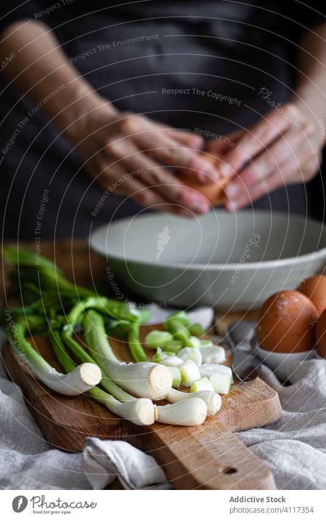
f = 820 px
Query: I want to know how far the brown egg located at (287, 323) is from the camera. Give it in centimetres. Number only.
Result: 68.3
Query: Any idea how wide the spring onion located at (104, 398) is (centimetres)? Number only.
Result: 1.7
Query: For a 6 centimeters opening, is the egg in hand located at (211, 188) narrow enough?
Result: Yes.
